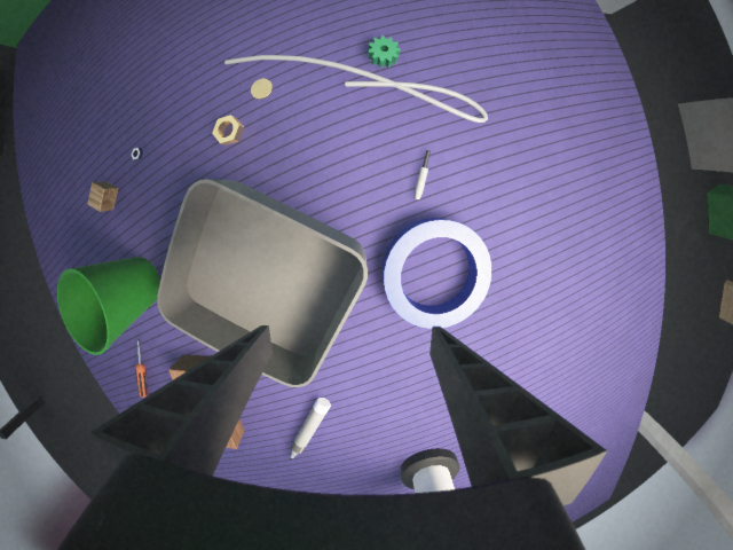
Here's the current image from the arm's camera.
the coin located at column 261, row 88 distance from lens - 0.24 m.
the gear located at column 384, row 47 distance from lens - 0.22 m.
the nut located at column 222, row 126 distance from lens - 0.24 m.
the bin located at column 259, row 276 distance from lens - 0.29 m.
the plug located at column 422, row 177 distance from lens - 0.26 m.
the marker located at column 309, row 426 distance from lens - 0.32 m.
